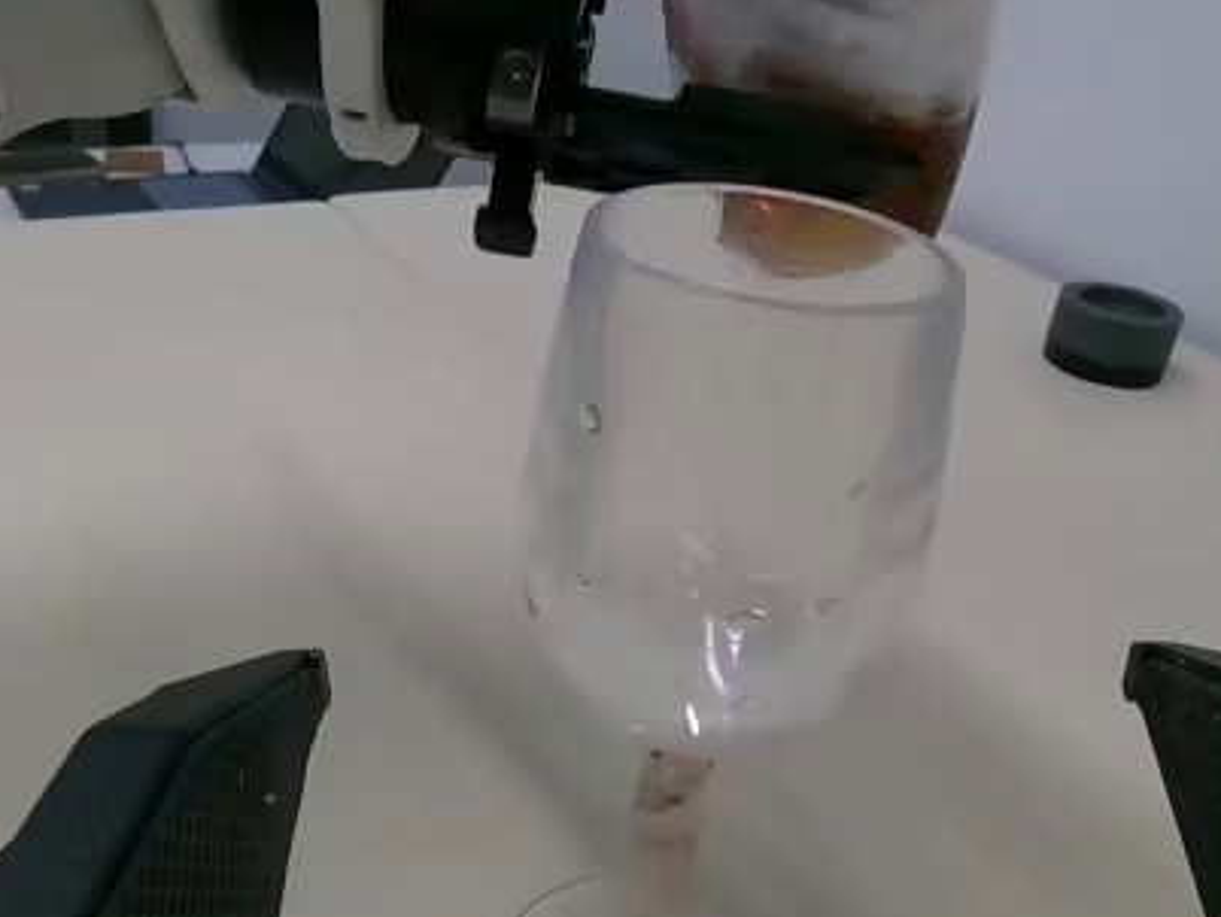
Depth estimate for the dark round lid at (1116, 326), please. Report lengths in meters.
0.603 m
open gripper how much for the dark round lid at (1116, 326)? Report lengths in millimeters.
62 mm
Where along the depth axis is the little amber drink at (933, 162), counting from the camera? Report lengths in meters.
0.243 m
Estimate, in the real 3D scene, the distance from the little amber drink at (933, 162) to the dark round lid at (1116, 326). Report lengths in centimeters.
40.9 cm
